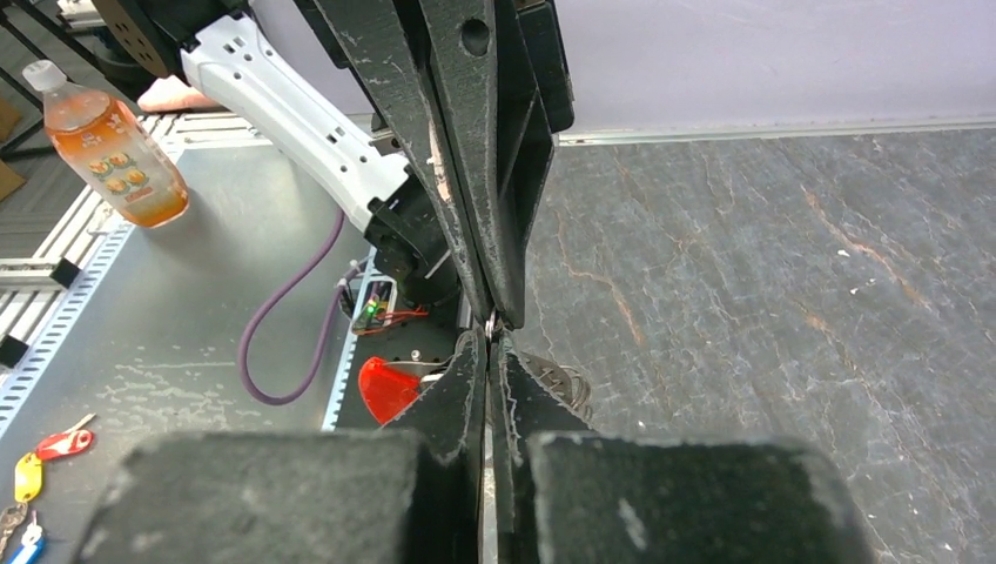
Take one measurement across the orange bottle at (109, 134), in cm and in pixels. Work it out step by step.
True size ≈ 8.7 cm
Edges: (74, 170), (131, 113)
Size in pixels = sqrt((131 - 74)^2 + (170 - 113)^2) = 81 px
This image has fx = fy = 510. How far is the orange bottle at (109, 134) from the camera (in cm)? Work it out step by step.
Distance = focal length * true size / size in pixels = 510 * 8.7 / 81 = 54.8 cm
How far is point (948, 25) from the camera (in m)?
0.581
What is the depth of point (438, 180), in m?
0.142
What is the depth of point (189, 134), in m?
0.769
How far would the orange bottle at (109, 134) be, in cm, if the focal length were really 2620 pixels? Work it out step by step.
Distance = focal length * true size / size in pixels = 2620 * 8.7 / 81 = 281.4 cm
